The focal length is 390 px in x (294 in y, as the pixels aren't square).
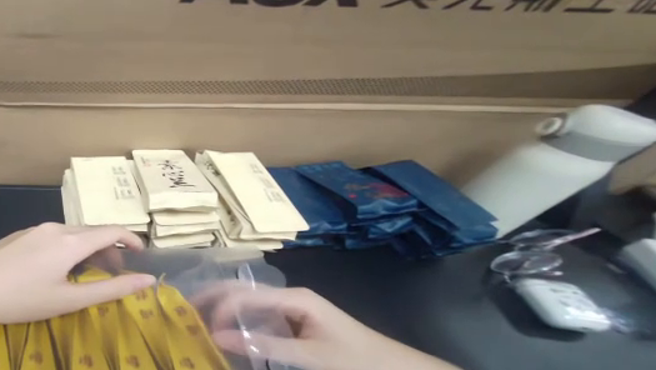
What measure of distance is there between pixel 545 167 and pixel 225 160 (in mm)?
286

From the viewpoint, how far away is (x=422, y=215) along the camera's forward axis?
45.7cm

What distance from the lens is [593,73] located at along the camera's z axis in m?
0.575

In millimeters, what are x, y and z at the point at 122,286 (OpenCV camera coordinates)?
(-109, 81, 216)

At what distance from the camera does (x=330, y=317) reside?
11.11 inches

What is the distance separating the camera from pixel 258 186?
0.385 metres

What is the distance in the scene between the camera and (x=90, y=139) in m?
0.351

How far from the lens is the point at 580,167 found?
0.523m

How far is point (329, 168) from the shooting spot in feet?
1.598

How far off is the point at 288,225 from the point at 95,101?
22.2 centimetres

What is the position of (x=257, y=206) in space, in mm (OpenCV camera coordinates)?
(-51, 23, 364)

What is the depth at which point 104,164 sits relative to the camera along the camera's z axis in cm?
33.9

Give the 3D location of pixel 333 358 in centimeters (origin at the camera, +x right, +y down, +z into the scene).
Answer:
(0.6, 13.2, 26.0)

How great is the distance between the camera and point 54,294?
182mm

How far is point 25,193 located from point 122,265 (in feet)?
0.719
